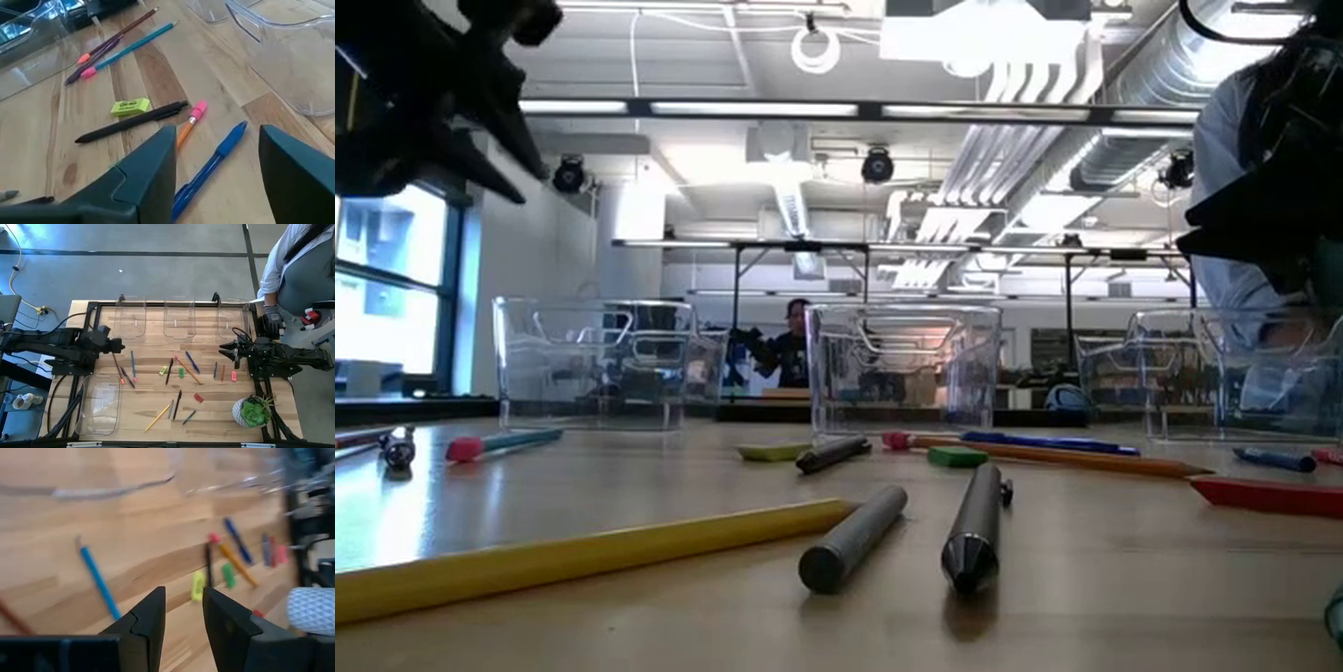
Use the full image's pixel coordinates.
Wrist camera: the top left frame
Q: How far must the end effector move forward until its tips are level with the blue pen seen at (209,167), in mm?
A: 143
